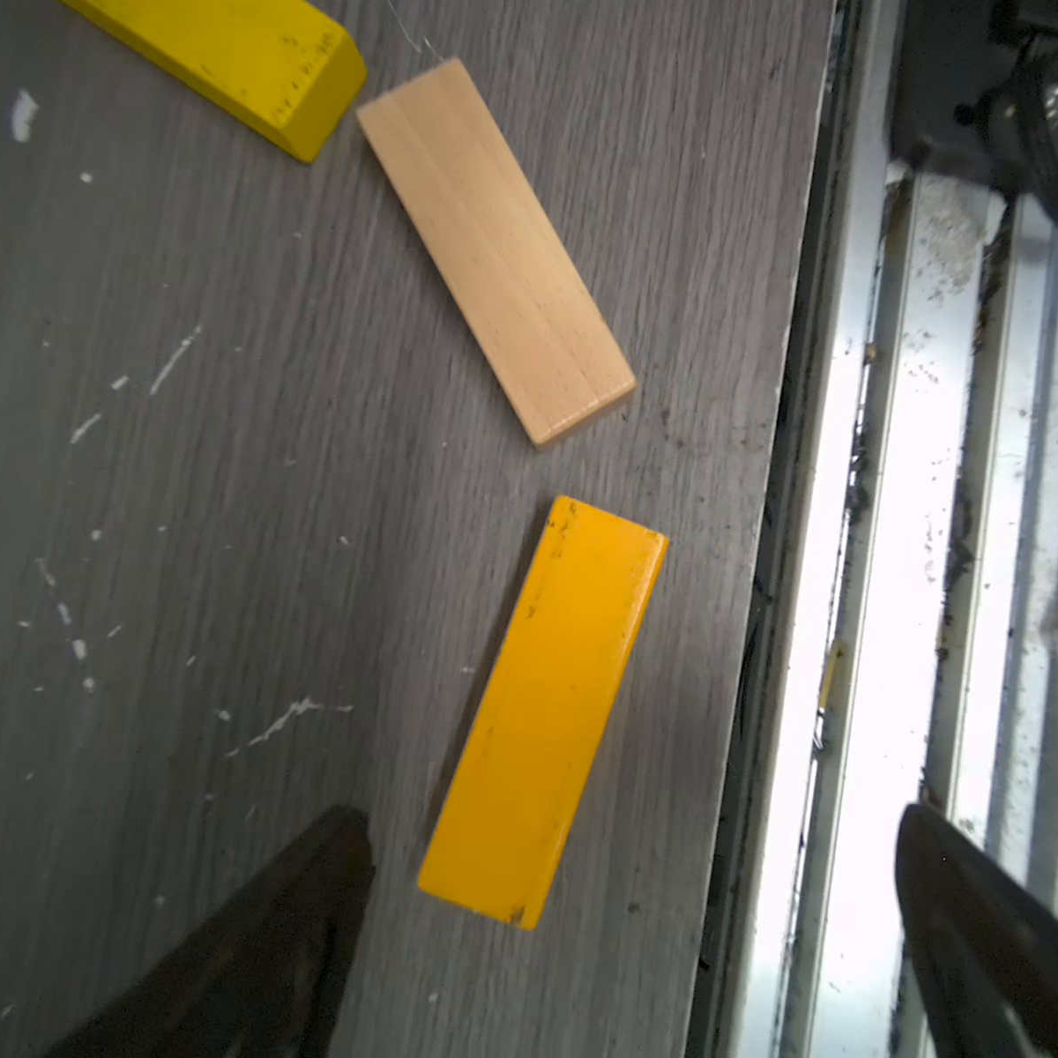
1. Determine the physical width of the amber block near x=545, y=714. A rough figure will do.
About 30 millimeters.
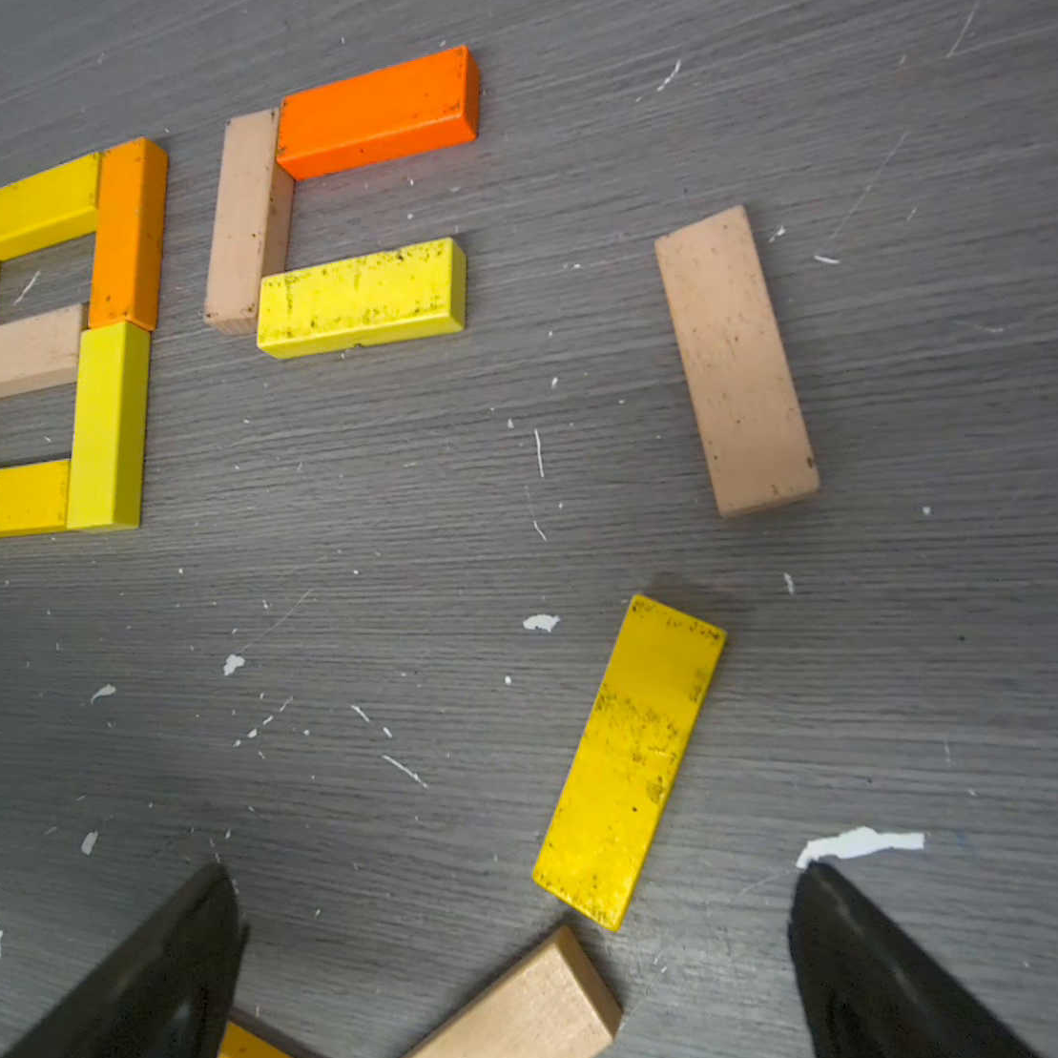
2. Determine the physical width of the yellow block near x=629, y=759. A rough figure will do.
About 31 millimeters.
